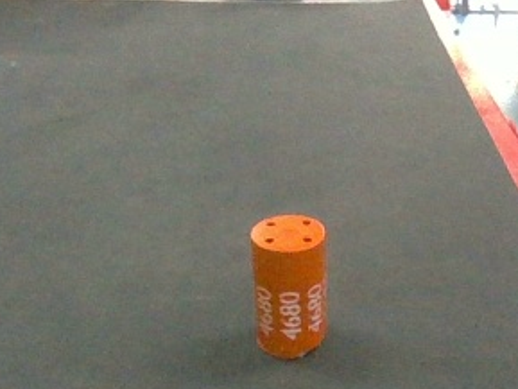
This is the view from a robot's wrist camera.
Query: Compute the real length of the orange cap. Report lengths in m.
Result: around 0.089 m
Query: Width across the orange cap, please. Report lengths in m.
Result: around 0.043 m
